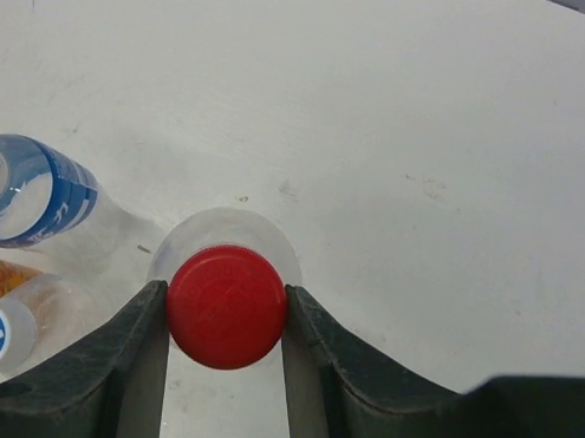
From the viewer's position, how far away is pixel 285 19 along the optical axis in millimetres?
469

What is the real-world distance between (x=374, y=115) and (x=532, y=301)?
0.20 metres

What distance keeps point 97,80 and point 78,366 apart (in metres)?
0.42

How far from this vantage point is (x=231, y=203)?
1.415 feet

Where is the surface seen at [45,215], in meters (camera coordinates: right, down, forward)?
(-0.132, -0.002, 0.260)

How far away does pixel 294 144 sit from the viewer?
0.45 meters

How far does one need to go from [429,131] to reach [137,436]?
40.9cm

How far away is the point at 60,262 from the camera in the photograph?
1.353ft

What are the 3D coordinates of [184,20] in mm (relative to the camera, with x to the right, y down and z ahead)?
(-99, -181, 463)

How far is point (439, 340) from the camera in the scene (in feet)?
1.38

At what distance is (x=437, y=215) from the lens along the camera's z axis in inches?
17.36

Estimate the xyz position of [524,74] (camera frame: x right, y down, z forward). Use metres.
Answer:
(0.200, -0.126, 0.472)

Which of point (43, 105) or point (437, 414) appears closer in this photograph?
point (437, 414)

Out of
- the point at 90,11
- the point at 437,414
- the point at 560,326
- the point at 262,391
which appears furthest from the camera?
the point at 90,11

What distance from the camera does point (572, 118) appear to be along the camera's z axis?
0.47 metres

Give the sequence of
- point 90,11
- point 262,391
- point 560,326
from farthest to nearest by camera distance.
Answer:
point 90,11 → point 560,326 → point 262,391

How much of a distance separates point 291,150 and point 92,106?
0.18 m

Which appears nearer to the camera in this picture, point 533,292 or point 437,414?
point 437,414

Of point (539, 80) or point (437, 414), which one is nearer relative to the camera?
point (437, 414)

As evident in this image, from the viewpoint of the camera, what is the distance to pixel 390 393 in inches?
2.85

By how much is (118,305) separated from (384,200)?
0.778 feet

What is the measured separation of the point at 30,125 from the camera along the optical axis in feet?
1.42

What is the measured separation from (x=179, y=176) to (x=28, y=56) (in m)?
0.18
